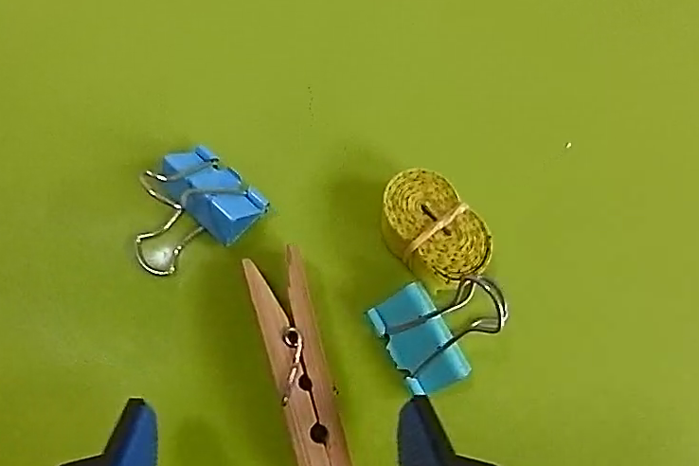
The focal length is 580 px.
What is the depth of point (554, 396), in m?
0.13
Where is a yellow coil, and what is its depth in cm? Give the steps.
Pixel: (434, 234)
Opposite edges: (389, 180), (471, 274)
Size in the image = sqrt((471 - 389)^2 + (274 - 180)^2) = 125 px
Physical size ≈ 2.9 cm
Depth = focal length * physical size / size in the image = 580 * 2.9 / 125 = 13.5 cm
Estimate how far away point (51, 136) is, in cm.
15.8
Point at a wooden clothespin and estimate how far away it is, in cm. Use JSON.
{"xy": [292, 341], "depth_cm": 13.0}
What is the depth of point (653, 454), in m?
0.13
